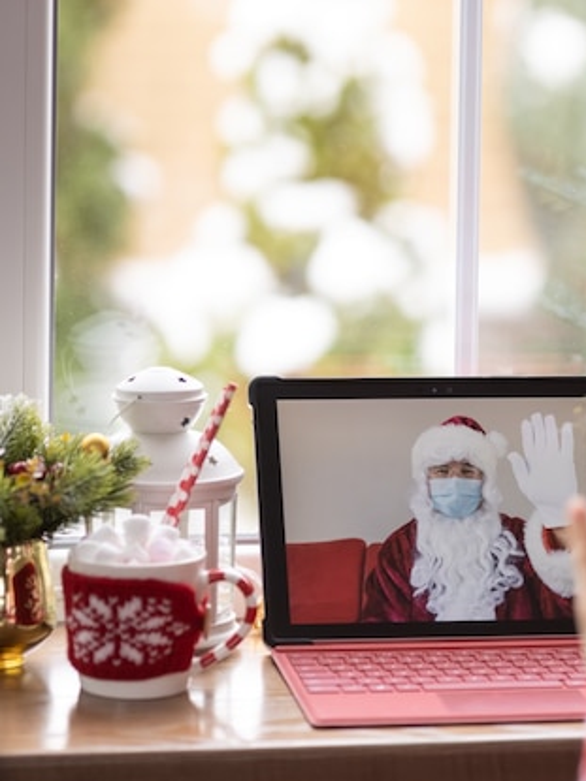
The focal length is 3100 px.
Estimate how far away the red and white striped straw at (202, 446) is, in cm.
227.8
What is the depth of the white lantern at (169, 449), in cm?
234.4
